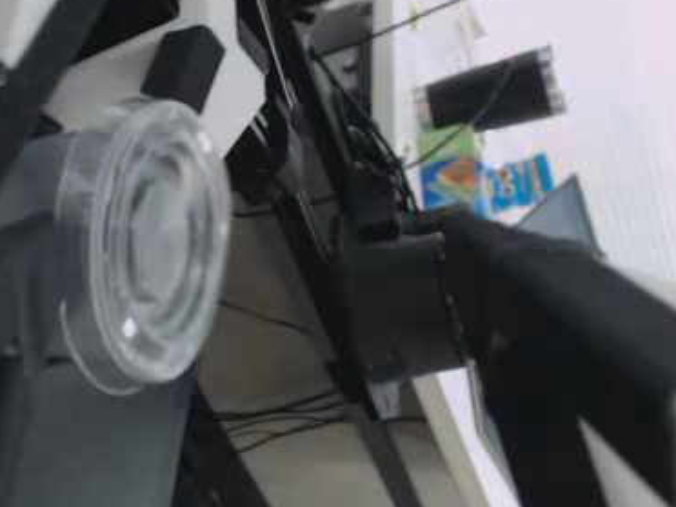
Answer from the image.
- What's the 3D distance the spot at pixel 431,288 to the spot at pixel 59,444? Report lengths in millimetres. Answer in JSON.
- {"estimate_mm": 386}
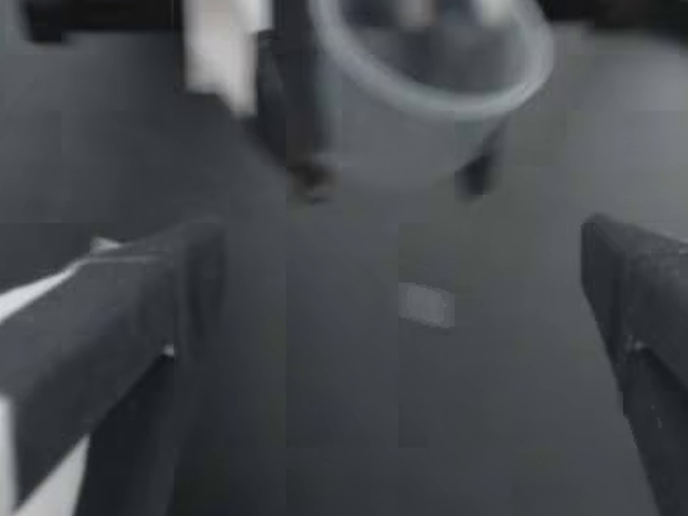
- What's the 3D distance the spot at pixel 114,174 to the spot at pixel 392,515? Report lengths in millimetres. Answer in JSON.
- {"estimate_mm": 152}
